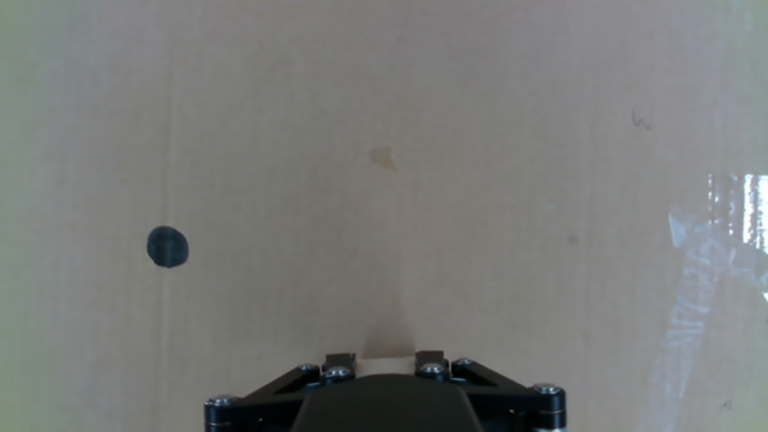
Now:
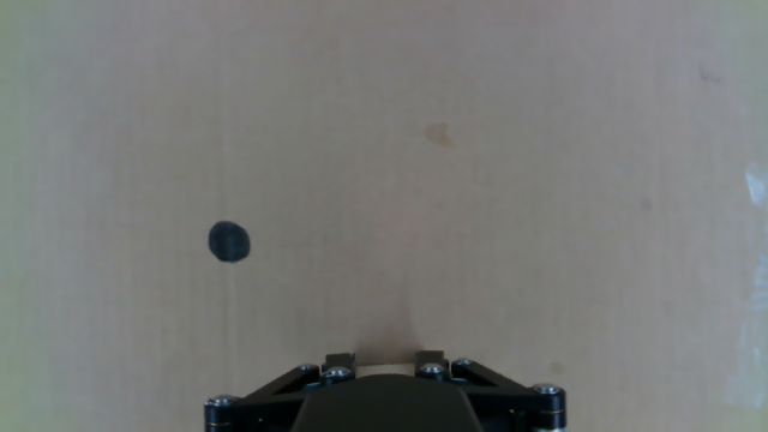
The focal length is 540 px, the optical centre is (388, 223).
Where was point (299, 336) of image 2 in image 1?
[230, 345]
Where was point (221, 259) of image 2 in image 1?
[158, 264]
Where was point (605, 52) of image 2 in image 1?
[544, 92]
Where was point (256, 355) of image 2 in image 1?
[185, 362]
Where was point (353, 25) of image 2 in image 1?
[307, 46]
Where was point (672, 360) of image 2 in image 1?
[588, 390]
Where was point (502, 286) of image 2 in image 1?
[432, 308]
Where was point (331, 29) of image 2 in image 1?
[285, 47]
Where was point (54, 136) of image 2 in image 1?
[1, 129]
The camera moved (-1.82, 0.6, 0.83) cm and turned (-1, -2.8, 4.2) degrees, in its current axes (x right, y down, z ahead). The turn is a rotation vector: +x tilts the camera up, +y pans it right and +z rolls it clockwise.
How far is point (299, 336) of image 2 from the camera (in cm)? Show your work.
In image 1: (230, 345)
Lens distortion: small
With the camera's turn undone = (230, 345) rotated by (1, 2.8, -4.2) degrees = (268, 344)
Disparity in x = 268 - 299 = -31 px
Pixels from centre = 268 - 388 = -120 px
Depth = (focal length * move right - pixels from centre * move ahead) / disparity = (540 * (-1.82) - (-120) * 0.83) / (-31) = (-982.8 - (-99.6)) / (-31) = -883.2 / (-31) = 28.5 cm
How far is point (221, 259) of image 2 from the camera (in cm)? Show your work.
In image 1: (158, 264)
Lens distortion: small
With the camera's turn undone = (158, 264) rotated by (1, 2.8, -4.2) degrees = (192, 269)
Disparity in x = 192 - 221 = -29 px
Pixels from centre = 192 - 388 = -196 px
Depth = (focal length * move right - pixels from centre * move ahead) / disparity = (540 * (-1.82) - (-196) * 0.83) / (-29) = (-982.8 - (-162.68)) / (-29) = -820.12 / (-29) = 28.3 cm
